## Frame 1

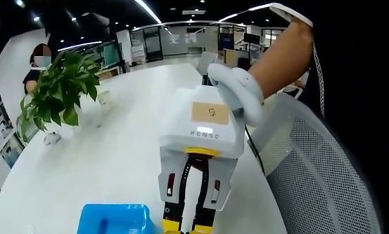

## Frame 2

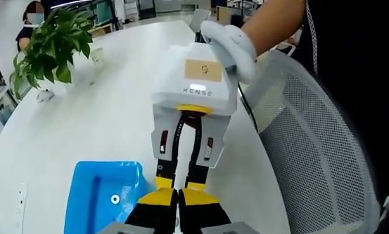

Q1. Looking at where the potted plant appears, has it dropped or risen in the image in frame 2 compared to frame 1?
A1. risen

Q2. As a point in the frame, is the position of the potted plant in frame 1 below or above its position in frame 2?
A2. below

